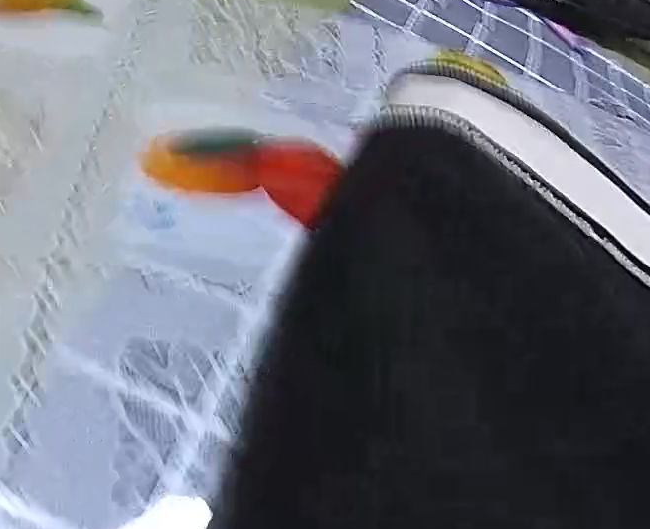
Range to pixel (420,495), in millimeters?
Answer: 141 millimeters
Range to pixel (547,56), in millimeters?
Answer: 450 millimeters
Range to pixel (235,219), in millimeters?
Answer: 197 millimeters
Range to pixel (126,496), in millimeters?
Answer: 123 millimeters
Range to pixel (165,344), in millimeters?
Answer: 154 millimeters
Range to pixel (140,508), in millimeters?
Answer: 122 millimeters
